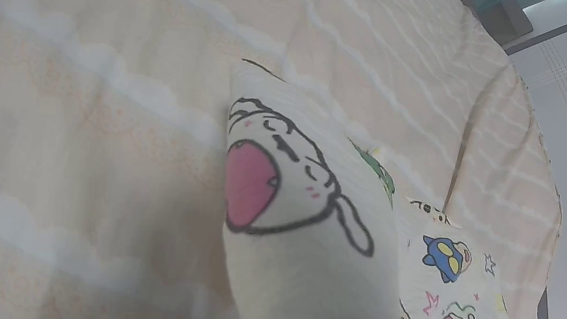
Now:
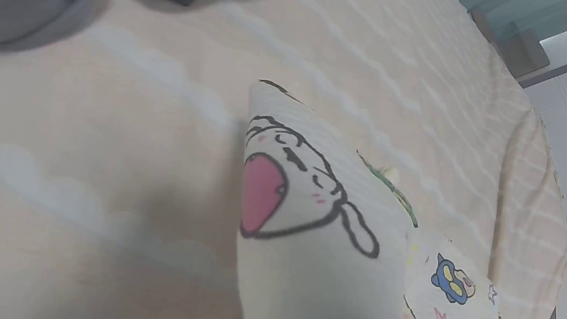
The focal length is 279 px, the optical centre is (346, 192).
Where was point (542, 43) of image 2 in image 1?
[525, 10]
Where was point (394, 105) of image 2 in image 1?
out of view
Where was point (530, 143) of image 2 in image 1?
[507, 98]
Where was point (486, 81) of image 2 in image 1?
[453, 32]
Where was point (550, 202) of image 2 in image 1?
[534, 164]
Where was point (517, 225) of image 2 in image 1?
[491, 187]
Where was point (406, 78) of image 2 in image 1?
out of view
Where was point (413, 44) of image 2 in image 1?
out of view
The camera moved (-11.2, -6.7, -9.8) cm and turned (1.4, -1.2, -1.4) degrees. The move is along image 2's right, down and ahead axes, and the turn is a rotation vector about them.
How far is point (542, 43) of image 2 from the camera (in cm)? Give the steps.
Same point in image 1: (525, 10)
Lens distortion: too large to triangulate
Depth ~ 129.0 cm
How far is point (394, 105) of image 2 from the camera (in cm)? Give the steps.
Same point in image 1: out of view, so can't triangulate
Depth ~ 28.0 cm
